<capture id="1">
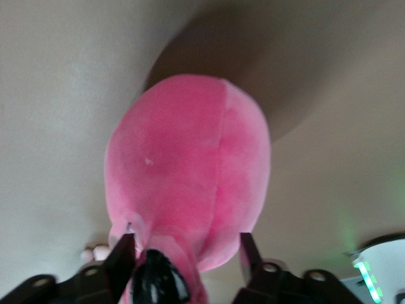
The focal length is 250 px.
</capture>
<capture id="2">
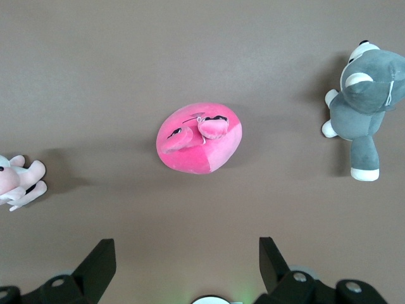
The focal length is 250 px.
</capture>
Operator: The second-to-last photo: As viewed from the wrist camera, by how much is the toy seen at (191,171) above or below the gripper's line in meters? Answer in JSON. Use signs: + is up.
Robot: {"up_m": 0.049}
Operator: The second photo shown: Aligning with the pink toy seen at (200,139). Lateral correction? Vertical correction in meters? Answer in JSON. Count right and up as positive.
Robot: {"right_m": 0.006, "up_m": 0.051}
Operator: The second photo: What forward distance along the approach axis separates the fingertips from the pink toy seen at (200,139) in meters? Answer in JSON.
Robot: {"result_m": 0.287}
